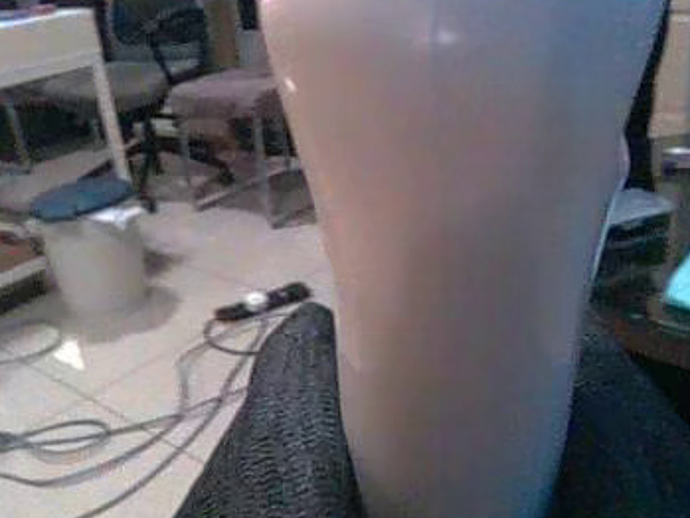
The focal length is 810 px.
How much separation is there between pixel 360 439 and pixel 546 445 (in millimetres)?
15

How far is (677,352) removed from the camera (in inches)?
33.28

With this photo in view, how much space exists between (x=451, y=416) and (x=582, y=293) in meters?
0.013

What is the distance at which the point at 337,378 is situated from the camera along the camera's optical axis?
0.225 feet

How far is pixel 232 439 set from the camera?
6.7 centimetres

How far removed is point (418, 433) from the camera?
2.41 inches

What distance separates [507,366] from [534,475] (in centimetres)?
1.2

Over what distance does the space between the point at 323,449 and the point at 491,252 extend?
21 mm

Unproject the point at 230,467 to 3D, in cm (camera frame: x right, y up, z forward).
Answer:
(-0.9, -1.7, 6.3)

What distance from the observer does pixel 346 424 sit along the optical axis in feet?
0.218

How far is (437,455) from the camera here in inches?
2.42

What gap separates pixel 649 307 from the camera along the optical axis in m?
0.880

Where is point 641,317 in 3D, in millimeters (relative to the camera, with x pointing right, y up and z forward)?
(325, -65, 867)

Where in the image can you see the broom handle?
[469,208]

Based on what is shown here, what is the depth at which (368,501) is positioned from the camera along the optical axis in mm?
67
